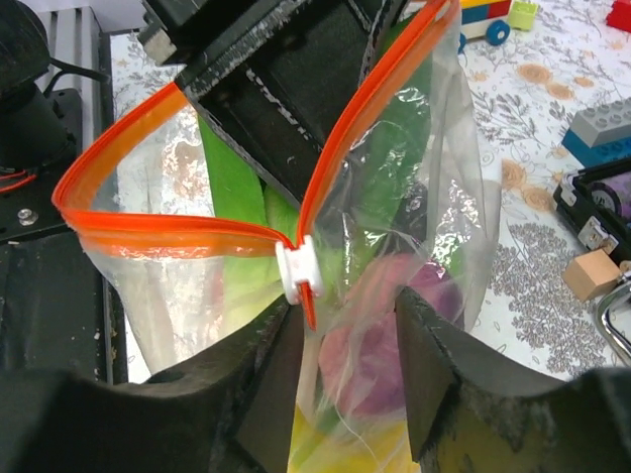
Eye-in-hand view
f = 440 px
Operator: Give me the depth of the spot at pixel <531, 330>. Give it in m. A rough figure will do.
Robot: 0.29 m
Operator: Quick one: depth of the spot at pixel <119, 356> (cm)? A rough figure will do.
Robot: 30 cm
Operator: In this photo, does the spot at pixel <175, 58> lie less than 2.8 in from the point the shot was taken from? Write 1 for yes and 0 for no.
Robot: 0
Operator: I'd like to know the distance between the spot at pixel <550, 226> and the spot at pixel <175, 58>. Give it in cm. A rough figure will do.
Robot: 32 cm
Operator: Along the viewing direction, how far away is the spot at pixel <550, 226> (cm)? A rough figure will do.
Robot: 35 cm
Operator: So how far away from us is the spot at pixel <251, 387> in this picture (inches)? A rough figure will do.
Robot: 3 in
